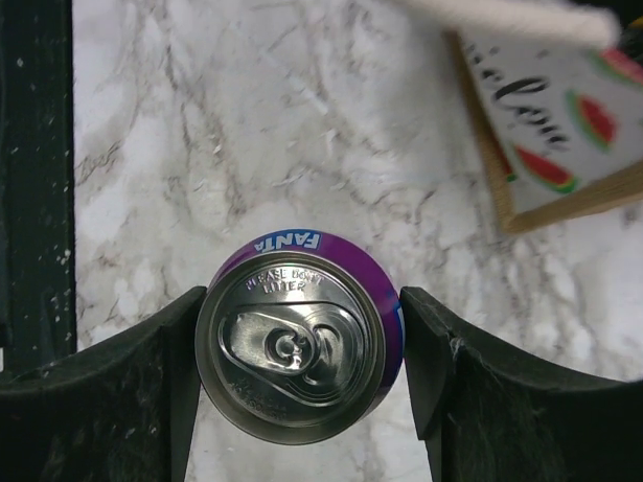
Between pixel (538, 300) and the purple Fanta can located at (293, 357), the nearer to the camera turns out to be the purple Fanta can located at (293, 357).
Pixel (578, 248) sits 275mm from the camera.
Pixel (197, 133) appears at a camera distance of 280mm.
